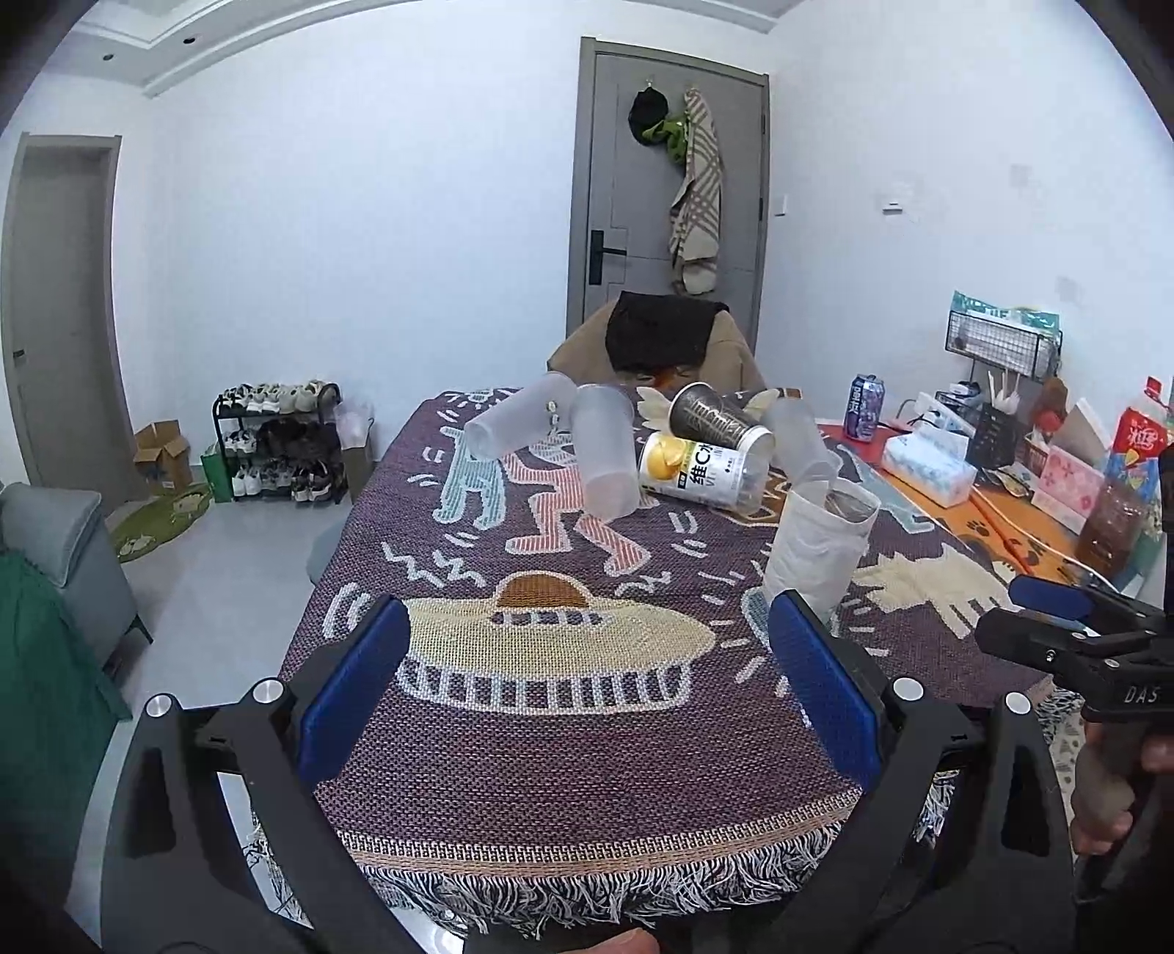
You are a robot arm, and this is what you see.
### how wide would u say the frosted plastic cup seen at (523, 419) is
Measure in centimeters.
The span of the frosted plastic cup seen at (523, 419) from edge to edge is 7 centimeters.

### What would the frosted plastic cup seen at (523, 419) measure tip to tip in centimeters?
Measured along its longest side, the frosted plastic cup seen at (523, 419) is about 17 centimeters.

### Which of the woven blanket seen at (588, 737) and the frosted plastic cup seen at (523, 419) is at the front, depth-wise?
From the camera's viewpoint, the closer of the woven blanket seen at (588, 737) and the frosted plastic cup seen at (523, 419) is the woven blanket.

